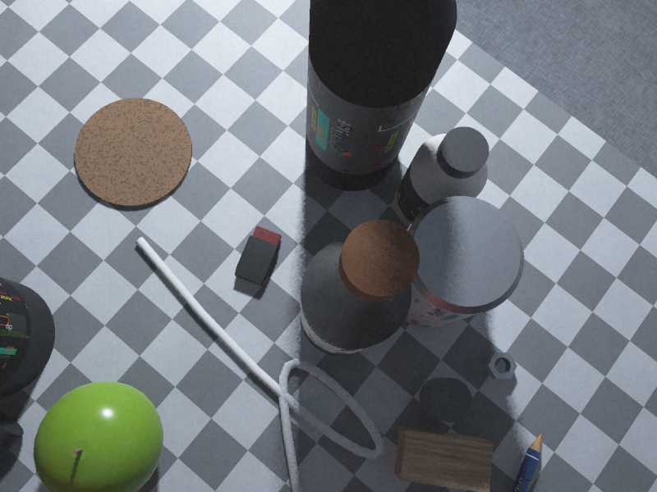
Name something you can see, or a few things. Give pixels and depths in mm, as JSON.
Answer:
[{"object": "coaster", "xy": [133, 152], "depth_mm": 460}, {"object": "bottle", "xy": [443, 171], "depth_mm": 368}, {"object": "block", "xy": [443, 459], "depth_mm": 398}]

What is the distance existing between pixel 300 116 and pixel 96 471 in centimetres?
30.1

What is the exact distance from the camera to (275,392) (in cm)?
42.3

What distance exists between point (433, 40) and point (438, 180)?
0.11 meters

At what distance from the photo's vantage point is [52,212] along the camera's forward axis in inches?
17.72

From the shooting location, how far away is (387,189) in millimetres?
469

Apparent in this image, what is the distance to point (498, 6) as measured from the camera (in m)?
1.23

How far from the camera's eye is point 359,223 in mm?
461

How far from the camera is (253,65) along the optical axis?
0.49 metres

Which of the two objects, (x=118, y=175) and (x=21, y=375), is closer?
(x=21, y=375)

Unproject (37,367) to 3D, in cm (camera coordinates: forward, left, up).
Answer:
(41.3, 21.0, -8.8)

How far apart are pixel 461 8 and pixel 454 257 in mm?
1036

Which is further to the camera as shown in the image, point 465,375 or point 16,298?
point 465,375

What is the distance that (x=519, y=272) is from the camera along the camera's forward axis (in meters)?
0.35

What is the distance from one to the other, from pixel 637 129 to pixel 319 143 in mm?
1022

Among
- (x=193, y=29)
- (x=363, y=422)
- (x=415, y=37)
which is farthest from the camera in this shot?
(x=193, y=29)

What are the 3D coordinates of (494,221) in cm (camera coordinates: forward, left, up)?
(35.1, -10.2, 1.5)

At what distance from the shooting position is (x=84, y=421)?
350 mm
